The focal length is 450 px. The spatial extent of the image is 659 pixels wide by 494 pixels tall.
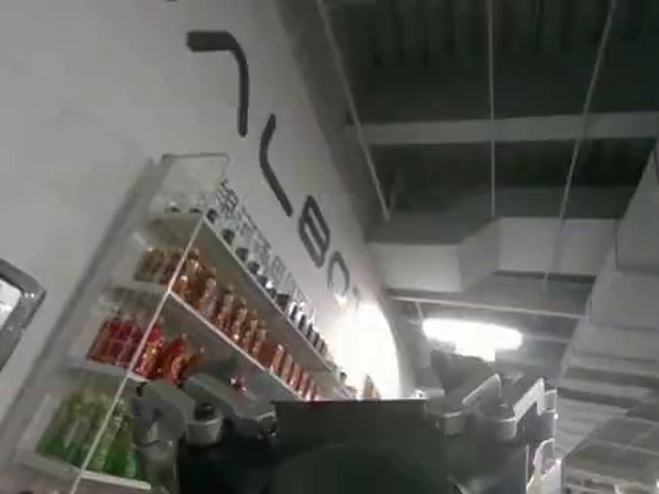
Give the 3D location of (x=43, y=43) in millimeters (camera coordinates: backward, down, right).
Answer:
(-1420, -661, -932)

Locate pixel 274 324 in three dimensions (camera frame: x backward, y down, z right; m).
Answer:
(-2.518, 0.440, -0.315)

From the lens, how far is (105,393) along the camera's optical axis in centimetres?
147.3

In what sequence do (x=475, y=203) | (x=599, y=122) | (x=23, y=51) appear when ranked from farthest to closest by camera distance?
(x=475, y=203)
(x=599, y=122)
(x=23, y=51)

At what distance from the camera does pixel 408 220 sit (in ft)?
16.509

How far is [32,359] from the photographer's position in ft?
4.722

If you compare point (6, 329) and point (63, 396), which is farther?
point (63, 396)

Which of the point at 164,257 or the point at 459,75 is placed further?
the point at 459,75

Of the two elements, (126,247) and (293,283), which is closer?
(126,247)

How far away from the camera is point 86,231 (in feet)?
5.281

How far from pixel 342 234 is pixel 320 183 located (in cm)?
75.2

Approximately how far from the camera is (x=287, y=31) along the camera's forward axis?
9.988 feet

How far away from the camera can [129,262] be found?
171.8 cm

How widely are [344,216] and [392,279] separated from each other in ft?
5.297

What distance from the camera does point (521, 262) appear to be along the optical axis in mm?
5143

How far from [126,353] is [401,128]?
10.360 feet

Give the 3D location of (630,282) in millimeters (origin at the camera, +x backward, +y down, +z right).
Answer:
(-4133, 329, 2766)

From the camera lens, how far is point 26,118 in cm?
137.5

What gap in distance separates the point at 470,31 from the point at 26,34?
3277 millimetres

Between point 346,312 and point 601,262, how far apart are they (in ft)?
8.923

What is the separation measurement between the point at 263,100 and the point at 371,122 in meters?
1.517

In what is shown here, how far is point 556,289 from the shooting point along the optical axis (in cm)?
545.4

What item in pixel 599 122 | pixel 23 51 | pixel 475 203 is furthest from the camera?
pixel 475 203
